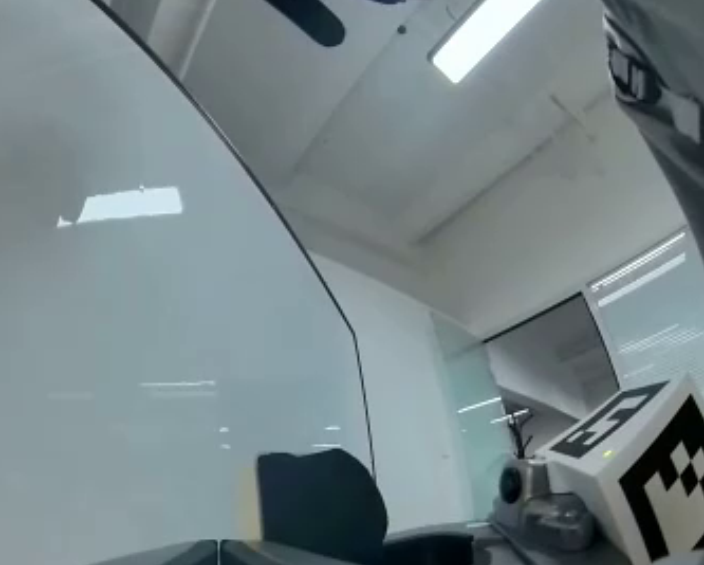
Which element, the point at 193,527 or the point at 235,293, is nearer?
the point at 193,527

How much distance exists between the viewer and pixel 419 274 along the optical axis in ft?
10.311

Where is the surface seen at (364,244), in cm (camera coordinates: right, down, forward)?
(10.0, -29.5, 266.1)

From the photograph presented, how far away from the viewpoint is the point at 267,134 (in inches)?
82.86

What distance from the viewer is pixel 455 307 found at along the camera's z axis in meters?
3.135

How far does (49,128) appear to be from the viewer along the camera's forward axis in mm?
143

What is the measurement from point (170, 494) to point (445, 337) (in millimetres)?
2353

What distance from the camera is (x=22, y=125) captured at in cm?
12.3

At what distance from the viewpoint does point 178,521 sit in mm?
133

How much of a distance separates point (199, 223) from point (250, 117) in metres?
2.026

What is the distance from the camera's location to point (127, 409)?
0.434ft

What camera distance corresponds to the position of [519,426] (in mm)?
2721

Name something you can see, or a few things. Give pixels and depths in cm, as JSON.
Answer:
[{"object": "eraser", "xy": [322, 504], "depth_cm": 11.4}]

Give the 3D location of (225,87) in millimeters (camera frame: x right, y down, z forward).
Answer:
(-652, -1212, 1810)

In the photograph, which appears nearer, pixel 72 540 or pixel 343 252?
pixel 72 540

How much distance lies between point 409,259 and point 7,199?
3146 millimetres

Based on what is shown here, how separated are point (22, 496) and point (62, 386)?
2.16 inches

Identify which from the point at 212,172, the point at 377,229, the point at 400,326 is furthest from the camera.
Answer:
the point at 377,229
